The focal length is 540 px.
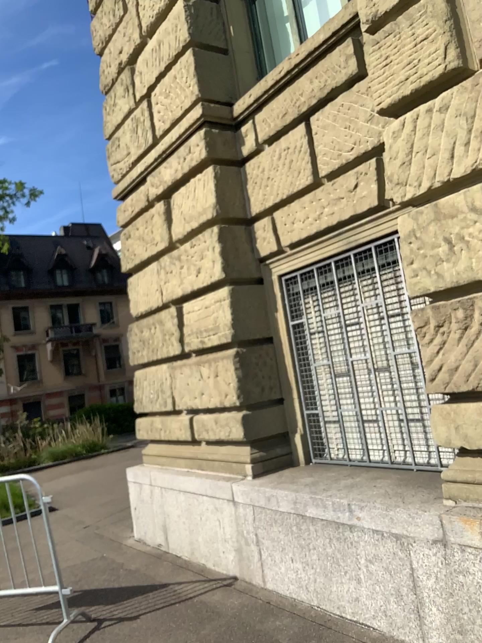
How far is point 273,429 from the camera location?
432 centimetres

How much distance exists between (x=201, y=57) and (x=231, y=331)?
2338mm

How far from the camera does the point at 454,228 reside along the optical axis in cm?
257

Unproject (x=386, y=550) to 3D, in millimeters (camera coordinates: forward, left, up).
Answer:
(2848, -773, -1240)

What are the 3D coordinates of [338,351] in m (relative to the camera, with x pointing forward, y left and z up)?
(4.08, -0.75, -0.28)

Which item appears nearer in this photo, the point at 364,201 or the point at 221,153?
the point at 364,201

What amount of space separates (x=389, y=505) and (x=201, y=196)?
283 centimetres

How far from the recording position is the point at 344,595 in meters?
3.12

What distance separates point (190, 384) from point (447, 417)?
2.49 m

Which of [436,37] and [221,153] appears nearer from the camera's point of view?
[436,37]

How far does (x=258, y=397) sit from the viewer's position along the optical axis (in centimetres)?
427

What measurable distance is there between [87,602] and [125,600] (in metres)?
0.29

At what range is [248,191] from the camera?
4387mm

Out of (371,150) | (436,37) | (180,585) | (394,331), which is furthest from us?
(180,585)

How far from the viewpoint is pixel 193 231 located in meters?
4.62

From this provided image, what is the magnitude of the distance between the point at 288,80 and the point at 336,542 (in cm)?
317

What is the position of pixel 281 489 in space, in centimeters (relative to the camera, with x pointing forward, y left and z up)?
(363, -28, -118)

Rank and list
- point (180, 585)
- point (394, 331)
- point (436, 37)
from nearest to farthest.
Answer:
point (436, 37) → point (394, 331) → point (180, 585)

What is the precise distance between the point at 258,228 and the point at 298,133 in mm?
807

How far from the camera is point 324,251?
3844 mm

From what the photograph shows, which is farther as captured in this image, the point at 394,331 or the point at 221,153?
the point at 221,153

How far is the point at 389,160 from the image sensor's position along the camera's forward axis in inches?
115

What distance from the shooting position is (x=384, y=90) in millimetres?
2898
